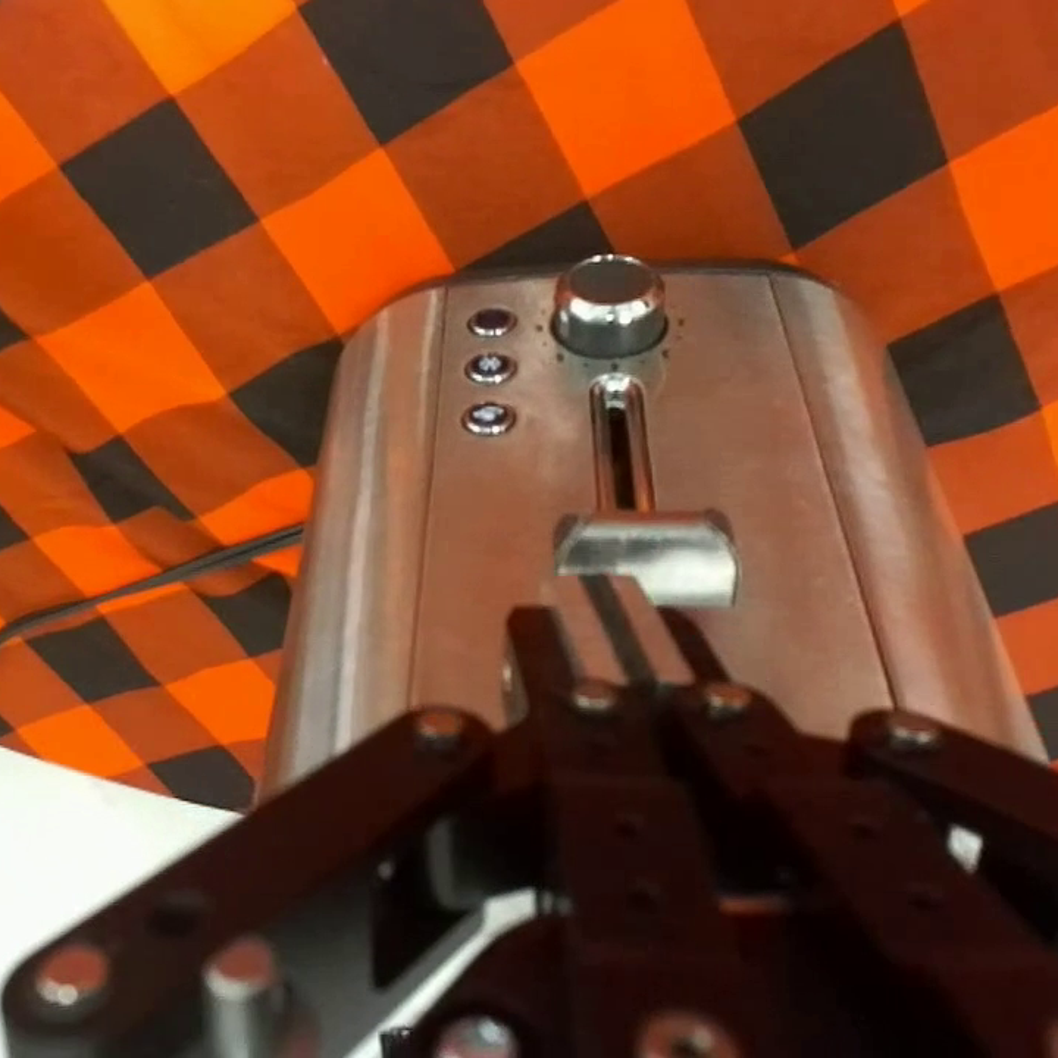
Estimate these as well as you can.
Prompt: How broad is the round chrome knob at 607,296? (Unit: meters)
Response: Approximately 0.025 m.

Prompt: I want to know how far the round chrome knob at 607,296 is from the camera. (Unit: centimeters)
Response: Approximately 25.2 cm.

